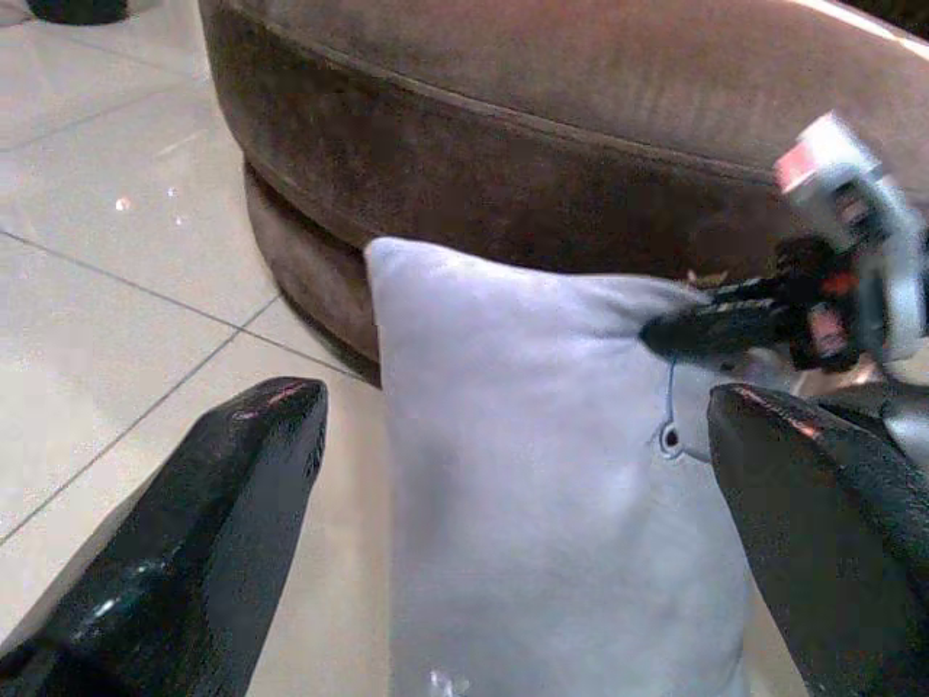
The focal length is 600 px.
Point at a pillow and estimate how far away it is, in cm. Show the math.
Location: (569, 558)
Edges: (392, 477), (697, 459)
Span in the image = sqrt((697 - 392)**2 + (477 - 459)**2) = 306 px
Real span ~ 16.8 cm
Distance = focal length * real span / span in the image = 600 * 16.8 / 306 = 32.9 cm
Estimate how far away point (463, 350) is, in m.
0.34
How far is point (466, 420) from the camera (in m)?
0.33
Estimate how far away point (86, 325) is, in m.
0.68
